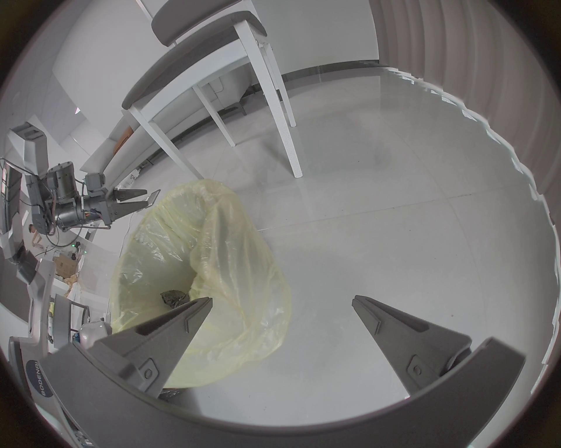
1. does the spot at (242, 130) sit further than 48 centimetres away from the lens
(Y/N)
Y
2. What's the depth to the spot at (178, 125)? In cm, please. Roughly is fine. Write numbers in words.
ninety-five centimetres
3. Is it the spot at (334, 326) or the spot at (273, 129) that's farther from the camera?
the spot at (273, 129)
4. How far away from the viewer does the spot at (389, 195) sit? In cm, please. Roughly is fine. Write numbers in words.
thirty-four centimetres
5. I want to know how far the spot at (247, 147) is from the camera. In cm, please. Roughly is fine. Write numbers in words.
sixty-eight centimetres
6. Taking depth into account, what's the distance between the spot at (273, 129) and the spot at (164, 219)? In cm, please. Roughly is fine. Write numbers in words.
sixty-nine centimetres
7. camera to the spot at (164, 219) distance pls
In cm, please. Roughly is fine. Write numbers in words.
twenty-one centimetres
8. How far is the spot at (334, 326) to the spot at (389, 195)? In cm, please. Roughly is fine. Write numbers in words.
thirty-three centimetres
